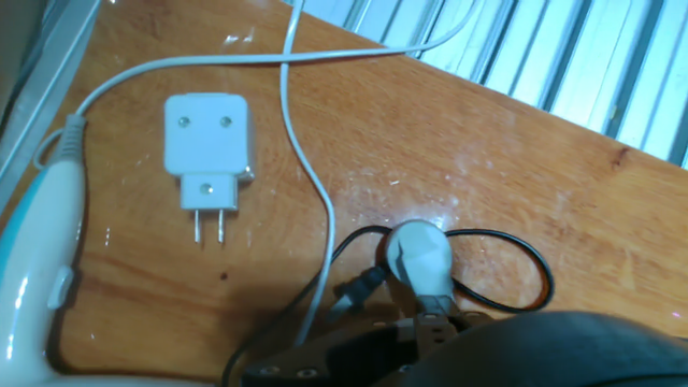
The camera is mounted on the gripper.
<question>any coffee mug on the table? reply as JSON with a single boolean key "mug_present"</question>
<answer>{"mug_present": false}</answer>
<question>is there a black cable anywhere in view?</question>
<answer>Yes, there is.</answer>
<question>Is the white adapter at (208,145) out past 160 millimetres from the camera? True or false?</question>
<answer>true</answer>
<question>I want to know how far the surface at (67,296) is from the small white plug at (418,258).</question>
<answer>209 millimetres</answer>
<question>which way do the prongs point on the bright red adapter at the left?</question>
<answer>It's white, not red; prongs point down.</answer>
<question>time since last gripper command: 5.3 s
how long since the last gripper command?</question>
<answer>The last gripper command was 5.3 s ago.</answer>
